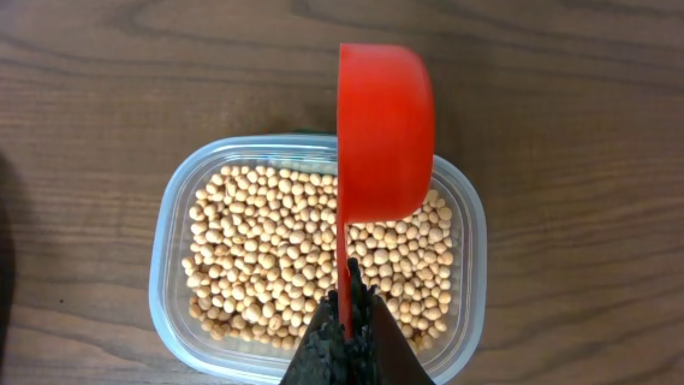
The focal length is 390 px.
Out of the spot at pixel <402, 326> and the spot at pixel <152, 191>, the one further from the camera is the spot at pixel <152, 191>.
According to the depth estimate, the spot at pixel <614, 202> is 253 mm from the camera.
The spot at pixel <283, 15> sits 283 mm from the camera.
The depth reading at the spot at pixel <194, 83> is 279 mm.
